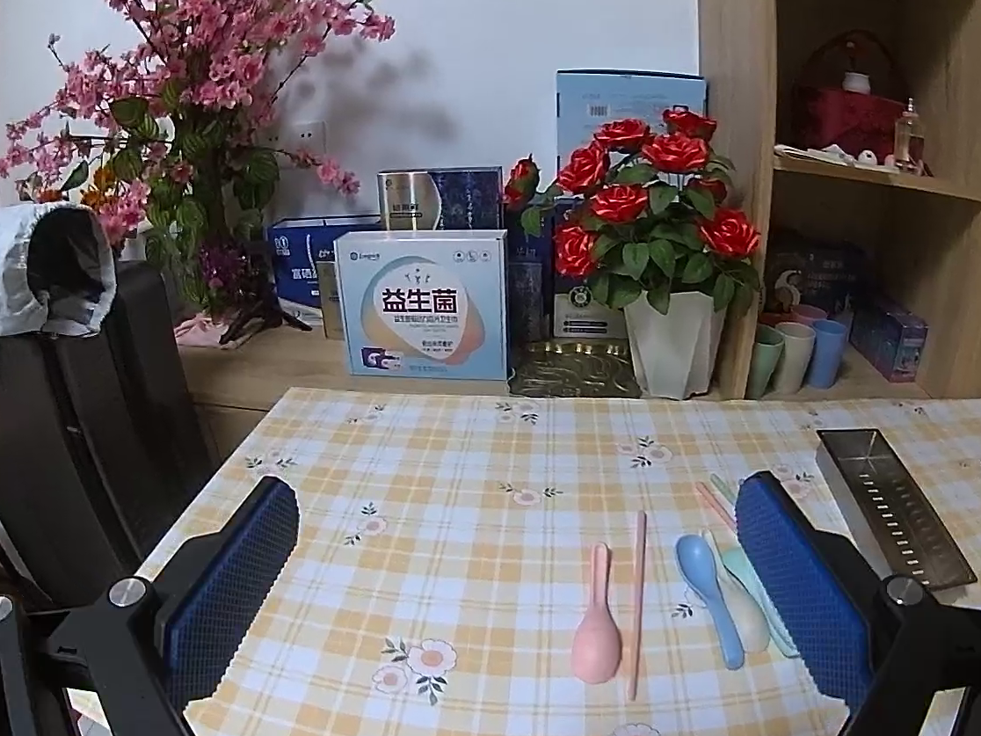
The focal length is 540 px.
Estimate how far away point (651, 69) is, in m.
0.93
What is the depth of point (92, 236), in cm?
58.8
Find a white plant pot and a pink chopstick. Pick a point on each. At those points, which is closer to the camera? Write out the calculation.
White plant pot: pixel (674, 346), depth ≈ 74.8 cm
Pink chopstick: pixel (640, 529), depth ≈ 50.2 cm
Comparison: 50.2 < 74.8
Closer to the camera: pink chopstick
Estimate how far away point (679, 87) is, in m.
0.86
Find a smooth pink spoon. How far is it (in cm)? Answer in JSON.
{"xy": [596, 652], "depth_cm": 36.0}
